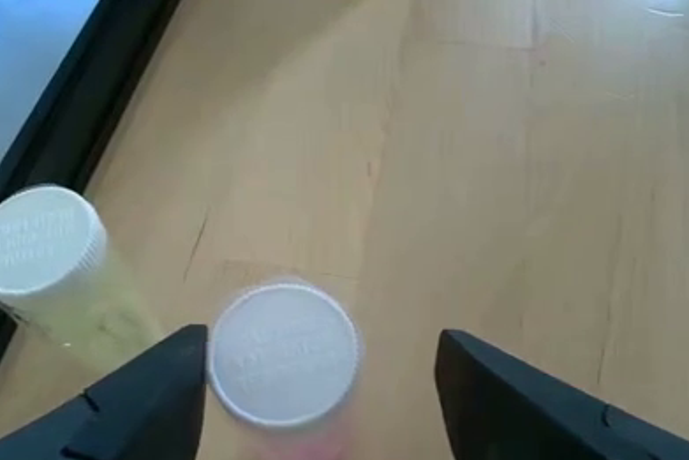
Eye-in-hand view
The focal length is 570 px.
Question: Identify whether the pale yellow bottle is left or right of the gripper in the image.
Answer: Left.

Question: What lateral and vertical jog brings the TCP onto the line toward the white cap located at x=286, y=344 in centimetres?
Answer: 0.8 centimetres to the left and 0.8 centimetres up should do it.

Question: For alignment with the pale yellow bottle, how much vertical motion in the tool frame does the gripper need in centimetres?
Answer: Moving 1.3 centimetres up aligns it.

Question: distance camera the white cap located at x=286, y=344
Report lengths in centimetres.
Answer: That's 9.7 centimetres.

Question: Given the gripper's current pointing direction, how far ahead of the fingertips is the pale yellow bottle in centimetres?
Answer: 0.8 centimetres forward.

